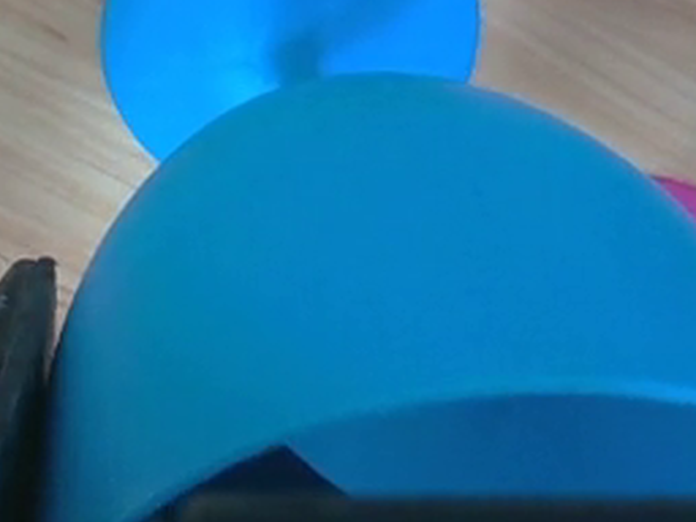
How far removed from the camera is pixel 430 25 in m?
0.234

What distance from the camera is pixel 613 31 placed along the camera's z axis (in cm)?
24.4

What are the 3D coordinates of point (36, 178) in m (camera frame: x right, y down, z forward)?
(-0.066, -0.017, 0.241)

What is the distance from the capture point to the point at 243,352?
3.35 inches

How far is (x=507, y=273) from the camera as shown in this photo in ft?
0.298

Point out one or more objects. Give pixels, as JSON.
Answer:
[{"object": "blue glass", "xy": [428, 273]}]

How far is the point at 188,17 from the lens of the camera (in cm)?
22.5

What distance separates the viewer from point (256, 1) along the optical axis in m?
0.225

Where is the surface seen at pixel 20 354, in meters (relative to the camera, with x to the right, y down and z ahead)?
(-0.029, 0.009, 0.103)

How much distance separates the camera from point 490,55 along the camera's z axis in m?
0.242

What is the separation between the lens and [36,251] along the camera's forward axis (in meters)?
0.251
